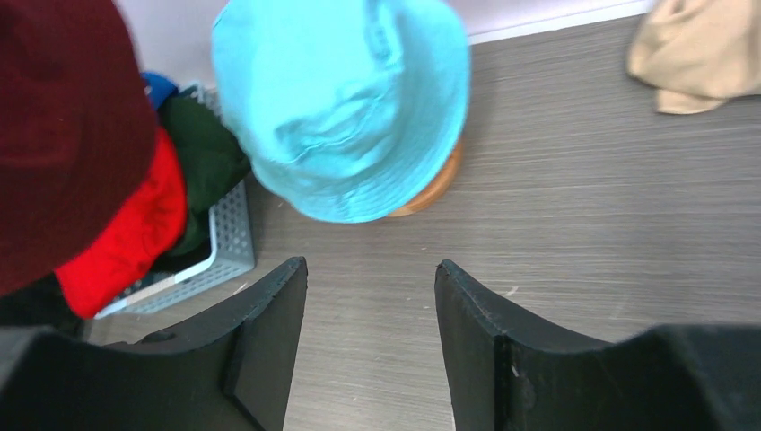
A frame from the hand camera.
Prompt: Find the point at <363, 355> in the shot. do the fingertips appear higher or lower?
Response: higher

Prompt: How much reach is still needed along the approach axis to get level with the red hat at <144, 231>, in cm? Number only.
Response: 19.9

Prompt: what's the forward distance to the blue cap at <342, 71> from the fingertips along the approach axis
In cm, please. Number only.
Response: 15.7

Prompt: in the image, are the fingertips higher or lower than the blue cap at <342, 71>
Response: lower

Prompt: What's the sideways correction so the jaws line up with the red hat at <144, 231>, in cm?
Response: left: 26.8

